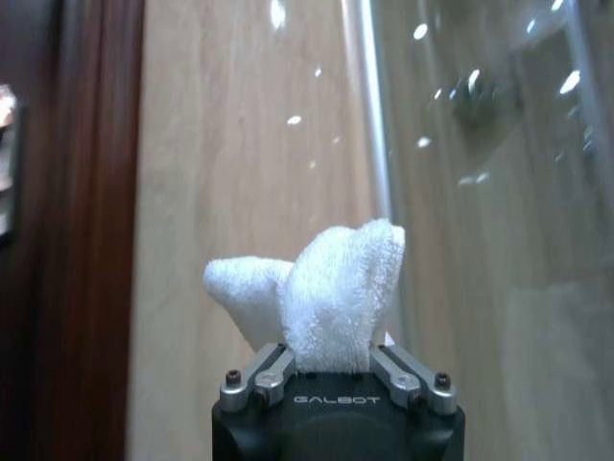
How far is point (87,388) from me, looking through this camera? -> It's about 294 mm away.
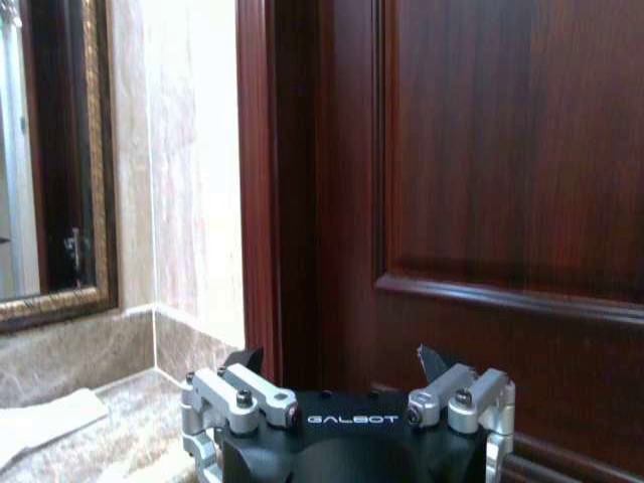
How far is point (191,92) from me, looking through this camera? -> It's about 694 mm away.
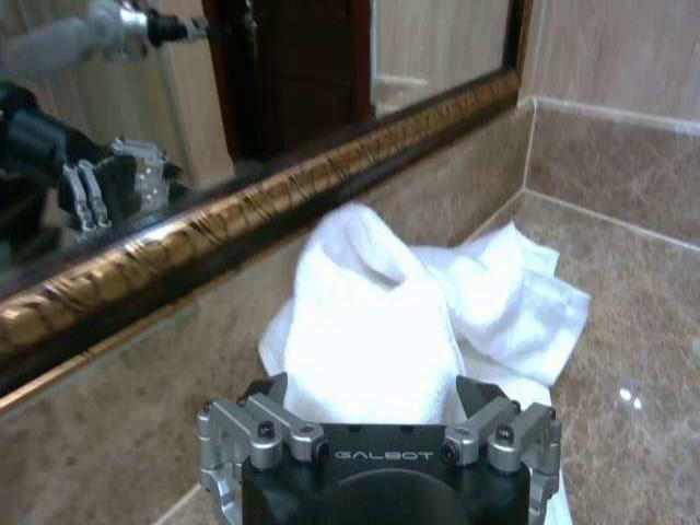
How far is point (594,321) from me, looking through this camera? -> It's about 400 mm away.
